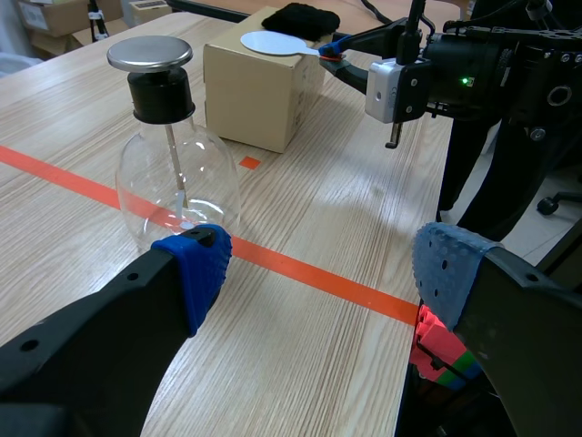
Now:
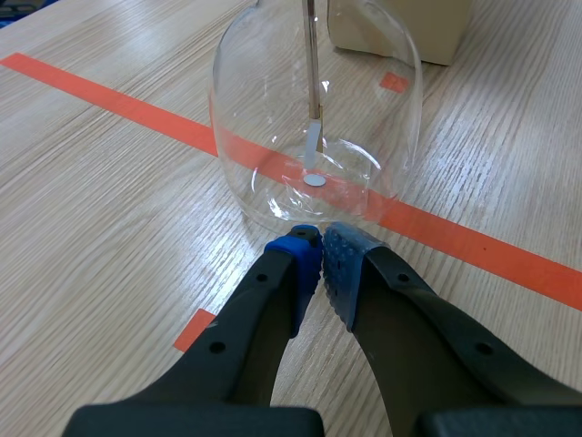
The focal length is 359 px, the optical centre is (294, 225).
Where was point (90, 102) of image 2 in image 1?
[22, 170]
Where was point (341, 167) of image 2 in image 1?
[205, 217]
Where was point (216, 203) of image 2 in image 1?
[120, 240]
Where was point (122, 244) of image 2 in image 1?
[51, 267]
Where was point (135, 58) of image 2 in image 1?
[59, 137]
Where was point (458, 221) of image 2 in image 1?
[270, 247]
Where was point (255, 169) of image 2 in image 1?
[146, 219]
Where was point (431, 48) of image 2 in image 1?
[270, 143]
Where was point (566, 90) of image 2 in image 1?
[347, 171]
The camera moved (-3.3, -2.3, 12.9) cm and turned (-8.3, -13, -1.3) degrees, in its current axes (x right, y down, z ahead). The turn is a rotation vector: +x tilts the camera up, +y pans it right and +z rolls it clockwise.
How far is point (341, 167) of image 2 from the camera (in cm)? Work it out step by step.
Same point in image 1: (205, 217)
Lens distortion: small
Without the rotation = (205, 217) rotated by (8.3, 13, 1.3) degrees = (288, 164)
Shift in x = 288 − 341 = -53 px
Pixels from centre = 288 − 294 = -6 px
Depth = (focal length × move right − pixels from centre × move ahead) ÷ shift = (359 × (-3.3) − (-6) × 12.9) ÷ (-53) = (-1184.7 − (-77.4)) ÷ (-53) = -1107.3 ÷ (-53) = 20.9 cm
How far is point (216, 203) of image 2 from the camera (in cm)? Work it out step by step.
Same point in image 1: (120, 240)
Lens distortion: small
Without the rotation = (120, 240) rotated by (8.3, 13, 1.3) degrees = (212, 186)
Shift in y = 186 − 203 = -17 px
Pixels from centre = 186 − 225 = -39 px
Depth = (focal length × move down − pixels from centre × move ahead) ÷ shift = (359 × (-2.3) − (-39) × 12.9) ÷ (-17) = (-825.7 − (-503.1)) ÷ (-17) = -322.6 ÷ (-17) = 19.0 cm
